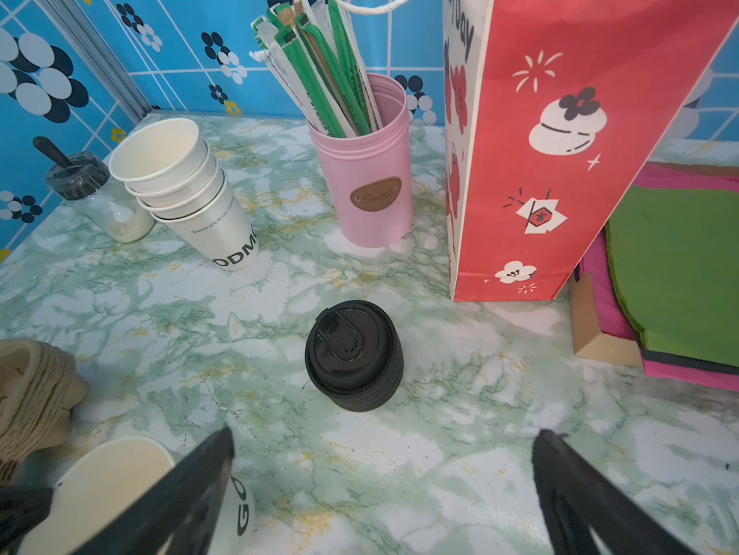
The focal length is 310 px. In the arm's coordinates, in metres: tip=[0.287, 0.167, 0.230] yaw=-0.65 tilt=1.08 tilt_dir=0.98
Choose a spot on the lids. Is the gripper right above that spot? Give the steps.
Lids: pixel (354, 354)
Going straight down, the gripper lands at: (406, 481)
Error right in the picture ≈ -0.038 m
Error up in the picture ≈ 0.085 m
Picture right, in the arm's axes = (cos(yaw), sin(yaw)) = (cos(-0.65), sin(-0.65)) = (0.796, -0.605)
Picture up, in the arm's axes = (-sin(yaw), cos(yaw)) = (0.605, 0.796)
Move = error right × picture right + error up × picture up = -0.038 × (0.796, -0.605) + 0.085 × (0.605, 0.796) = (0.021, 0.091) m
Goal = tip + move = (0.287, 0.167) + (0.021, 0.091) = (0.308, 0.258) m
Distance to move = √(0.021² + 0.091²) = 0.093 m
Lined up (within 0.02 m)? 0.093 ≥ 0.02, so no
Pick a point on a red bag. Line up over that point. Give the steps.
Red bag: pixel (561, 167)
Going straight down, the gripper lands at: (406, 481)
Error right in the picture ≈ 0.118 m
Error up in the picture ≈ 0.157 m
Picture right, in the arm's axes = (cos(yaw), sin(yaw)) = (cos(-0.65), sin(-0.65)) = (0.796, -0.605)
Picture up, in the arm's axes = (-sin(yaw), cos(yaw)) = (0.605, 0.796)
Move = error right × picture right + error up × picture up = 0.118 × (0.796, -0.605) + 0.157 × (0.605, 0.796) = (0.189, 0.054) m
Goal = tip + move = (0.287, 0.167) + (0.189, 0.054) = (0.476, 0.221) m
Distance to move = √(0.189² + 0.054²) = 0.197 m
Already lined up (within 0.02 m)? 0.197 ≥ 0.02, so no
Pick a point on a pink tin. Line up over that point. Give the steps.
Pink tin: pixel (360, 193)
Going straight down, the gripper lands at: (406, 481)
Error right in the picture ≈ -0.030 m
Error up in the picture ≈ 0.238 m
Picture right, in the arm's axes = (cos(yaw), sin(yaw)) = (cos(-0.65), sin(-0.65)) = (0.796, -0.605)
Picture up, in the arm's axes = (-sin(yaw), cos(yaw)) = (0.605, 0.796)
Move = error right × picture right + error up × picture up = -0.030 × (0.796, -0.605) + 0.238 × (0.605, 0.796) = (0.120, 0.208) m
Goal = tip + move = (0.287, 0.167) + (0.120, 0.208) = (0.407, 0.375) m
Distance to move = √(0.120² + 0.208²) = 0.240 m
Already lined up (within 0.02 m)? 0.240 ≥ 0.02, so no
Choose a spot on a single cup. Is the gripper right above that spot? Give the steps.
Single cup: pixel (104, 485)
Going straight down, the gripper lands at: (406, 481)
Error right in the picture ≈ -0.180 m
Error up in the picture ≈ -0.005 m
Picture right, in the arm's axes = (cos(yaw), sin(yaw)) = (cos(-0.65), sin(-0.65)) = (0.796, -0.605)
Picture up, in the arm's axes = (-sin(yaw), cos(yaw)) = (0.605, 0.796)
Move = error right × picture right + error up × picture up = -0.180 × (0.796, -0.605) + (-0.005) × (0.605, 0.796) = (-0.146, 0.105) m
Goal = tip + move = (0.287, 0.167) + (-0.146, 0.105) = (0.141, 0.272) m
Distance to move = √((-0.146)² + 0.105²) = 0.180 m
Lined up (within 0.02 m)? 0.180 ≥ 0.02, so no
